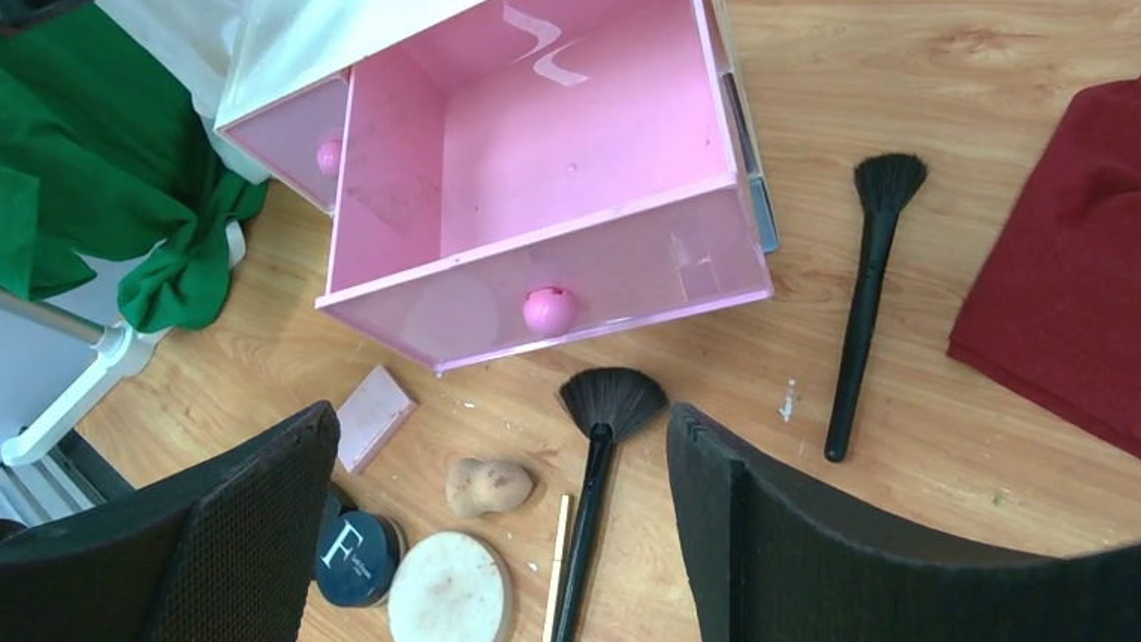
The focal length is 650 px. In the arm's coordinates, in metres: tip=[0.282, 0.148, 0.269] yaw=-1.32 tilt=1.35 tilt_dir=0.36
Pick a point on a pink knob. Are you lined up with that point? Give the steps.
Pink knob: at (551, 304)
Spot straight below the gripper: (720, 555)
Offset right in the image ≈ -0.012 m
Offset up in the image ≈ 0.061 m
Image right, in the arm's axes = (cos(yaw), sin(yaw)) = (cos(-1.32), sin(-1.32)) = (0.248, -0.969)
Image up, in the arm's axes = (-sin(yaw), cos(yaw)) = (0.969, 0.248)
Move = offset right * image right + offset up * image up = -0.012 * (0.248, -0.969) + 0.061 * (0.969, 0.248) = (0.056, 0.027) m
Goal = tip + move = (0.282, 0.148) + (0.056, 0.027) = (0.338, 0.175) m
Length of the move = sqrt(0.056^2 + 0.027^2) = 0.062 m
Lined up (within 0.02 m)? 0.062 >= 0.02, so no
